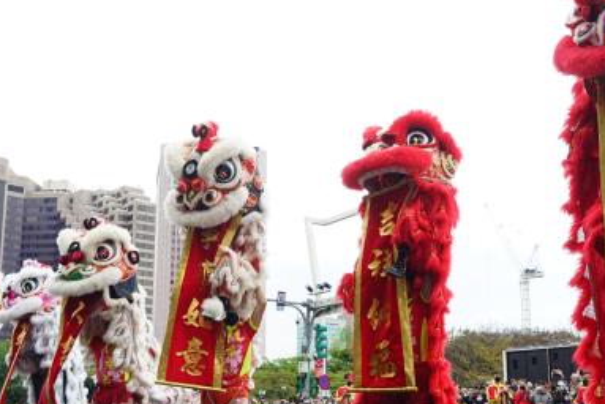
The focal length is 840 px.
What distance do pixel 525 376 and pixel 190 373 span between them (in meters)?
21.3

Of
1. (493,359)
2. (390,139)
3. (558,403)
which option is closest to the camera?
(390,139)

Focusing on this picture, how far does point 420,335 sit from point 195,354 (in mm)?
1818

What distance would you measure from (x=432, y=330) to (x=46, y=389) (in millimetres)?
3792

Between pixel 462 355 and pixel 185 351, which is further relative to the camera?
pixel 462 355

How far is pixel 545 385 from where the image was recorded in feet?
67.0

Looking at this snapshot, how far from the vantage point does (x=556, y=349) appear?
23531 millimetres

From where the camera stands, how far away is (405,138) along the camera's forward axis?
6.06 meters

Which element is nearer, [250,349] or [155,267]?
[250,349]

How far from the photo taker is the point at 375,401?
571 centimetres

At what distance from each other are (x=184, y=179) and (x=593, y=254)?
362 centimetres

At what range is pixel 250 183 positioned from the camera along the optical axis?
22.7 ft

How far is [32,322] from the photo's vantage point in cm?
951

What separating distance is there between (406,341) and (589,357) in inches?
58.5

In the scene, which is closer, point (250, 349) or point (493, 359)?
point (250, 349)

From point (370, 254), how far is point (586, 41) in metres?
2.28

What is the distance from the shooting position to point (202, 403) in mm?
6312

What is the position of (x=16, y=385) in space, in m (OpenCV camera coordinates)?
(-16.34, 10.53, 47.98)

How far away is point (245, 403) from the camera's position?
6.31 meters

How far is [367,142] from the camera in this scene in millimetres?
6213

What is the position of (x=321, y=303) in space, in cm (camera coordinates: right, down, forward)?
(72, 388, 3180)

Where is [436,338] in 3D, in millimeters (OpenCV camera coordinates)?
(912, 929, 5662)

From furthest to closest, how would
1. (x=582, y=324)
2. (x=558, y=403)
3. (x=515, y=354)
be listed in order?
(x=515, y=354) > (x=558, y=403) > (x=582, y=324)
